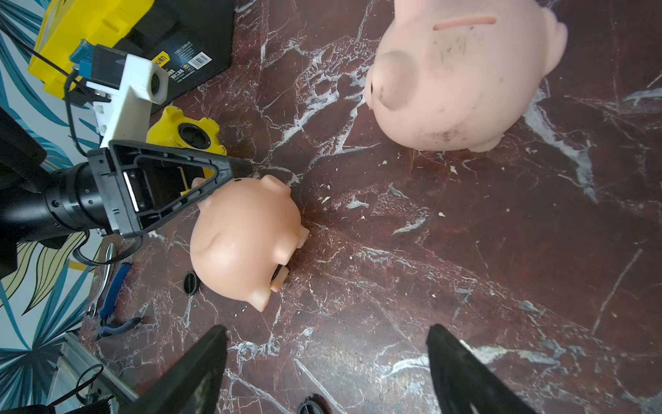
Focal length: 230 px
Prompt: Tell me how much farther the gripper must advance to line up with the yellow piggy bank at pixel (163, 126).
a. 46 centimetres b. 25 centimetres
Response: b

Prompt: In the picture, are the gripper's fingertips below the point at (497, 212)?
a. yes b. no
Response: a

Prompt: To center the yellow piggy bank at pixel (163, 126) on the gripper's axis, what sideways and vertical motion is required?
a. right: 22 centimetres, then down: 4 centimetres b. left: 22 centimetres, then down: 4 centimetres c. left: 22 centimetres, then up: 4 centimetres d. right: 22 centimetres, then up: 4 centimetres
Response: c

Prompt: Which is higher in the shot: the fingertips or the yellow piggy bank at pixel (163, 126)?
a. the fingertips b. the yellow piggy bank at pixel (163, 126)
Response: b

